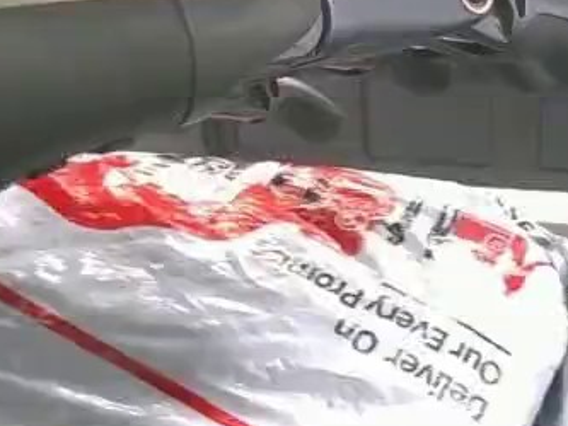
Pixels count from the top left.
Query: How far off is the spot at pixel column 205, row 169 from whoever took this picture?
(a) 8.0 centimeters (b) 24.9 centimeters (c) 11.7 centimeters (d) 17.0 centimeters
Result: b
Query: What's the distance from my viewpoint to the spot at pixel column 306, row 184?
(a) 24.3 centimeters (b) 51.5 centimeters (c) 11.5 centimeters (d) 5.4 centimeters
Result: a
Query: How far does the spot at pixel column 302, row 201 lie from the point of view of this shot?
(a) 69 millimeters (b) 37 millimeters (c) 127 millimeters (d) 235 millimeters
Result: d
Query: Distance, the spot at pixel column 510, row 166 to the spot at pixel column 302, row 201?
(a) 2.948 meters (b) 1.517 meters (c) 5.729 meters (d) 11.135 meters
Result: a
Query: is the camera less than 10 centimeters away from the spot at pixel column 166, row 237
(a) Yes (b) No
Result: b
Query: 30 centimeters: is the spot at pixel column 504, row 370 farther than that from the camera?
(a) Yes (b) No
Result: b
